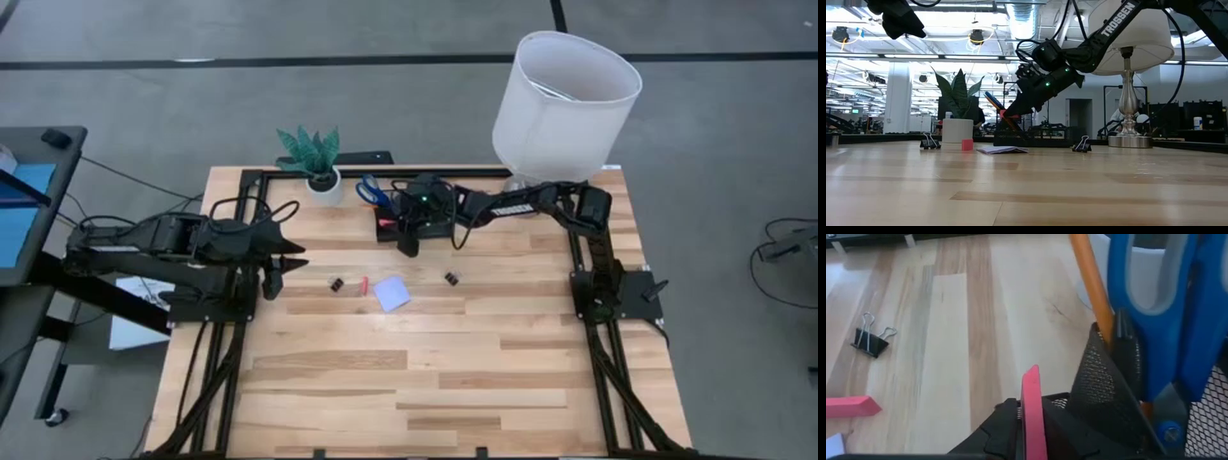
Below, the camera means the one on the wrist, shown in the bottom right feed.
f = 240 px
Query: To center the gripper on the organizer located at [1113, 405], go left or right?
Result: Right.
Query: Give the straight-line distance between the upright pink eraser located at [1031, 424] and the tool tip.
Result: Approx. 17 millimetres.
